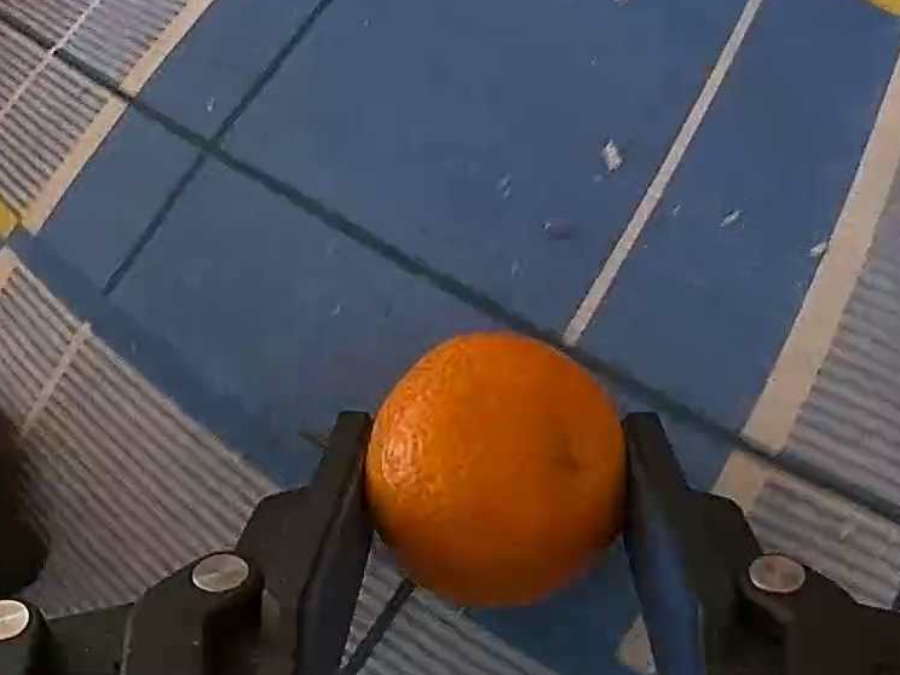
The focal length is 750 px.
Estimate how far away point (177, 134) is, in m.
0.17
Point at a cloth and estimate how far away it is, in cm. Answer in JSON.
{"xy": [797, 23], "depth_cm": 15.5}
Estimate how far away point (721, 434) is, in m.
0.12
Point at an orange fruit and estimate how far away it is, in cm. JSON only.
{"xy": [495, 460], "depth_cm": 9.6}
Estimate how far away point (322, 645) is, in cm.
7.4
